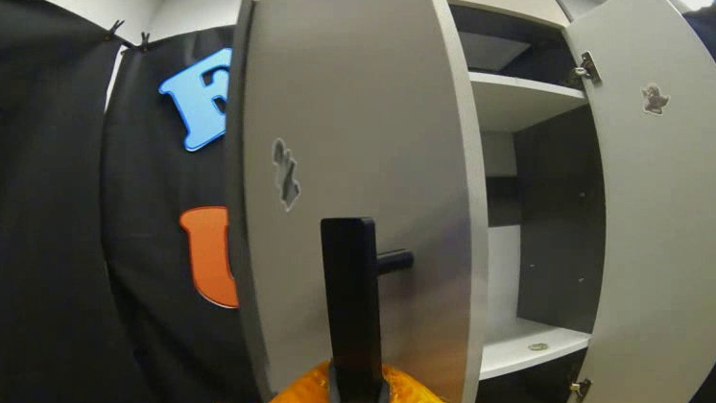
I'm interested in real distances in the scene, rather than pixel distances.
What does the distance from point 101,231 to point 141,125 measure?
0.338 meters

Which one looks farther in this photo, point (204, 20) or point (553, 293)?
point (204, 20)

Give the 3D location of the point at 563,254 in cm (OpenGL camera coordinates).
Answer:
(33.6, -9.0, -41.2)

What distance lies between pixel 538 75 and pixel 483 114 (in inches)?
5.68

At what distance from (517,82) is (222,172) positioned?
2.123ft

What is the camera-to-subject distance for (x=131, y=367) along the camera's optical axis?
0.548 meters

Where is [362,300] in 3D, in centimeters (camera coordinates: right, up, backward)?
(0.2, -4.2, -10.8)

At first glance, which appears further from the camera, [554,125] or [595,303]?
[554,125]

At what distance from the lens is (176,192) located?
663 millimetres

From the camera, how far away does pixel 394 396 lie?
9.5cm

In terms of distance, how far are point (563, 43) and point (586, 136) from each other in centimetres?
17.4

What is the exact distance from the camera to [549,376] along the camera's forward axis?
37.2cm

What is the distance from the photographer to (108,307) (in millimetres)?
557

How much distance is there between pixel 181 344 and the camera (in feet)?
2.012

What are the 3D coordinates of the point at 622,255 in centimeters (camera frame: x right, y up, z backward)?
(33.1, -6.6, -27.2)

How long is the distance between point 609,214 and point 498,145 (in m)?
0.307

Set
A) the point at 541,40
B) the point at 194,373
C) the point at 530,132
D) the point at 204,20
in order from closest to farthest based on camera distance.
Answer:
the point at 541,40 → the point at 530,132 → the point at 194,373 → the point at 204,20

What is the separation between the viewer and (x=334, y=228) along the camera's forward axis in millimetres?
115

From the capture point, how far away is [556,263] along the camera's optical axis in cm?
43.2

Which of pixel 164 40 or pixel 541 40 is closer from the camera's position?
pixel 541 40

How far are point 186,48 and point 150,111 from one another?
0.244 meters

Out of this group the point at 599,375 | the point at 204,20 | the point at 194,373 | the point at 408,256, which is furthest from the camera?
the point at 204,20

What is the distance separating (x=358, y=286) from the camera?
4.30 inches
